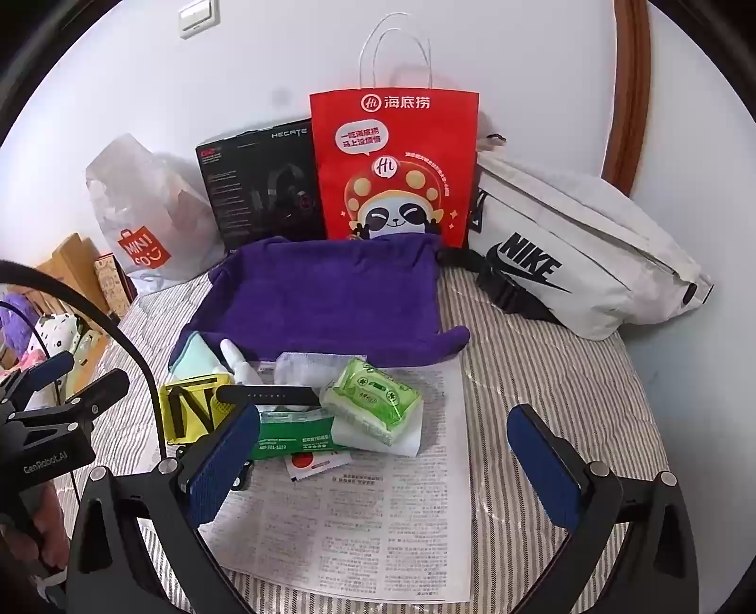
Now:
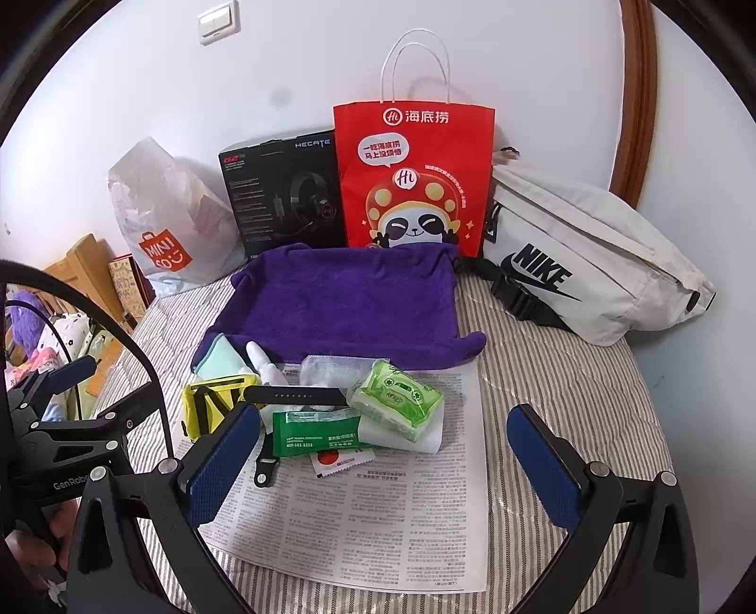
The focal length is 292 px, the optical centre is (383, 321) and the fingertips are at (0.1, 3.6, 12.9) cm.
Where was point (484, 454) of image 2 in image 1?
[467, 456]
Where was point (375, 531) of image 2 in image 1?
[351, 538]
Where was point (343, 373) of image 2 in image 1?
[318, 371]
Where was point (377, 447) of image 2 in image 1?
[353, 449]
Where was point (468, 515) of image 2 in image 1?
[449, 522]
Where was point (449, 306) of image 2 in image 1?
[431, 299]
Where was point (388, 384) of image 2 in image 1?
[361, 384]
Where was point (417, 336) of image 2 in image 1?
[398, 331]
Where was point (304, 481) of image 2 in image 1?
[279, 485]
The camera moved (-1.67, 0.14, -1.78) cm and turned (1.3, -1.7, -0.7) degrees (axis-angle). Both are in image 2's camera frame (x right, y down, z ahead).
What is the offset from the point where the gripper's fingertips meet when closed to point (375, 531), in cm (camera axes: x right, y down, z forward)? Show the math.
Match in image 1: (351, 538)
Lens distortion: too large to triangulate
Estimated depth ≈ 21.4 cm
Right of the camera ≈ -0.7 cm
Down from the camera ≈ 19.1 cm
Offset = (right, down, depth) - fingertips = (-0.7, 19.1, 21.4) - (0.1, 3.6, 12.9) = (-0.8, 15.5, 8.5) cm
If I closed now, would that point be between the fingertips? no
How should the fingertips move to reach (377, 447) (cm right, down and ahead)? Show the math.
Match in image 1: (353, 449)
Lens distortion: too large to triangulate
Estimated depth ≈ 28.0 cm
Right of the camera ≈ -0.6 cm
Down from the camera ≈ 12.9 cm
Offset = (right, down, depth) - fingertips = (-0.6, 12.9, 28.0) - (0.1, 3.6, 12.9) = (-0.7, 9.3, 15.1) cm
If I closed now, would that point be between the fingertips? no
